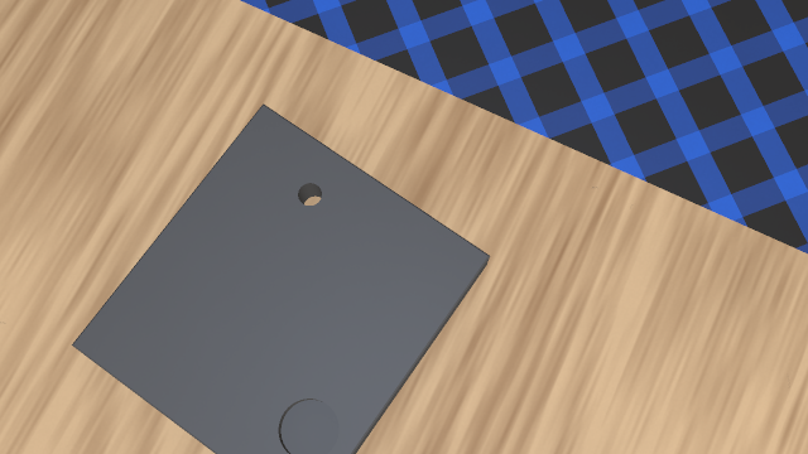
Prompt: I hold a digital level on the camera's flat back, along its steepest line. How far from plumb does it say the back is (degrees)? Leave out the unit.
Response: 75

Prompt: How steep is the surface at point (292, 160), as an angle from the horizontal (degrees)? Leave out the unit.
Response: 0

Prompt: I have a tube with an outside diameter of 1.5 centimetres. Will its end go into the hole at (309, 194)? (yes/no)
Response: no

